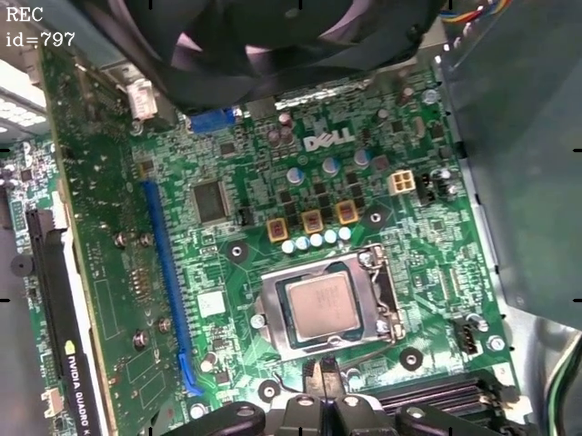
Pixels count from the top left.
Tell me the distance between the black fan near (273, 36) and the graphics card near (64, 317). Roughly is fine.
114 mm.

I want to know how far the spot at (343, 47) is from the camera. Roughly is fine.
132 mm.

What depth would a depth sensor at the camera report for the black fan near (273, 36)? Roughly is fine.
103 mm.

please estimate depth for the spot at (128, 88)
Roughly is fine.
170 mm.

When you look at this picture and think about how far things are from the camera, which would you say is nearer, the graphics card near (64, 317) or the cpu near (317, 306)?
The graphics card.

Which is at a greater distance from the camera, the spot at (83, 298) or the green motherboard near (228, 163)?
The green motherboard near (228, 163).

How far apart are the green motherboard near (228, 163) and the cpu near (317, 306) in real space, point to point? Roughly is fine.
89 mm.

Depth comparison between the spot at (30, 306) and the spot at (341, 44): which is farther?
The spot at (30, 306).

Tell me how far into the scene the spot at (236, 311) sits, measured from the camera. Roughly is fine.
189 mm.

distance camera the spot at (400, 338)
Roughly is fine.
183 mm.

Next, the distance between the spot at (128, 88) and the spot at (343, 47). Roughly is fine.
104 mm.

